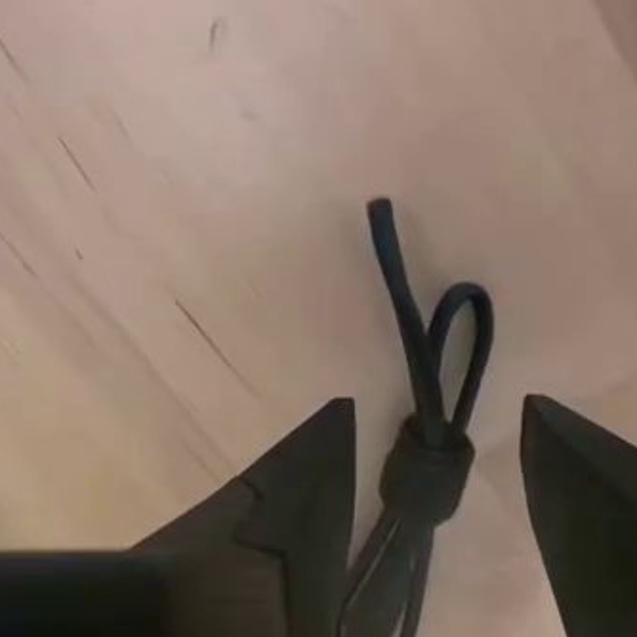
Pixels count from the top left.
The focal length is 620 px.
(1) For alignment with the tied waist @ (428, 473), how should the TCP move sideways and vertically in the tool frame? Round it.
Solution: Move 0cm left and 2cm down to align with the tied waist @ (428, 473).
